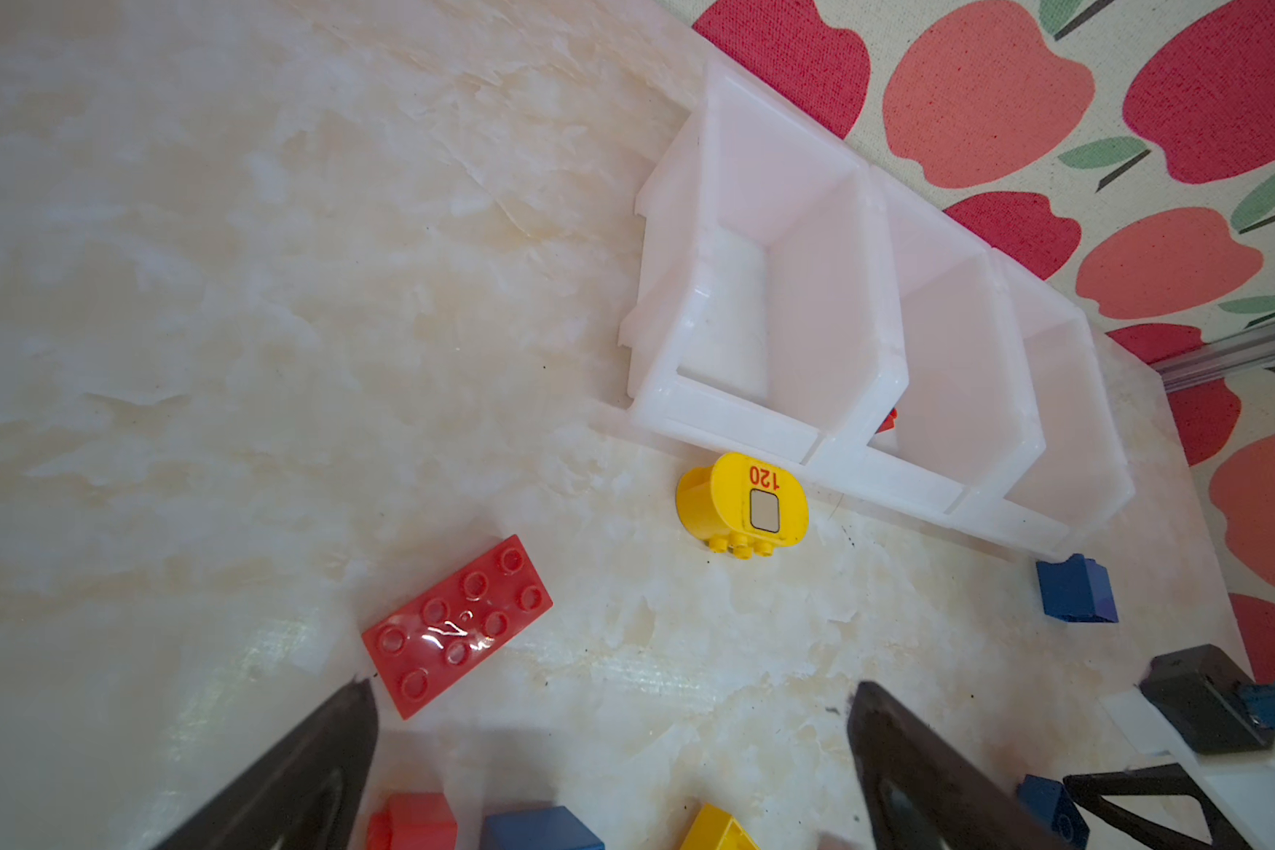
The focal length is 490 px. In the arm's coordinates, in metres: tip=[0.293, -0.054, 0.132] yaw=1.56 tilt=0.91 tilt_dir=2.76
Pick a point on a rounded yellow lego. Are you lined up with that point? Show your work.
Rounded yellow lego: pixel (740, 502)
Going straight down, the gripper lands at: (478, 665)
Offset right in the image ≈ 0.114 m
Offset up in the image ≈ 0.065 m
Image right, in the arm's axes = (cos(yaw), sin(yaw)) = (cos(1.56), sin(1.56)) = (0.011, 1.000)
Image up, in the arm's axes = (-sin(yaw), cos(yaw)) = (-1.000, 0.011)
Move = offset right × image right + offset up × image up = 0.114 × (0.011, 1.000) + 0.065 × (-1.000, 0.011) = (-0.064, 0.115) m
New position = tip + move = (0.293, -0.054) + (-0.064, 0.115) = (0.229, 0.061) m
Distance to move = √((-0.064)² + 0.115²) = 0.132 m
Lined up (within 0.02 m)? 0.132 ≥ 0.02, so no
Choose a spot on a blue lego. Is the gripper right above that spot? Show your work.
Blue lego: pixel (1045, 800)
Going straight down, the gripper lands at: (478, 665)
Offset right in the image ≈ 0.341 m
Offset up in the image ≈ -0.082 m
Image right, in the arm's axes = (cos(yaw), sin(yaw)) = (cos(1.56), sin(1.56)) = (0.011, 1.000)
Image up, in the arm's axes = (-sin(yaw), cos(yaw)) = (-1.000, 0.011)
Move = offset right × image right + offset up × image up = 0.341 × (0.011, 1.000) + (-0.082) × (-1.000, 0.011) = (0.086, 0.340) m
New position = tip + move = (0.293, -0.054) + (0.086, 0.340) = (0.379, 0.286) m
Distance to move = √(0.086² + 0.340²) = 0.351 m
Lined up (within 0.02 m)? 0.351 ≥ 0.02, so no
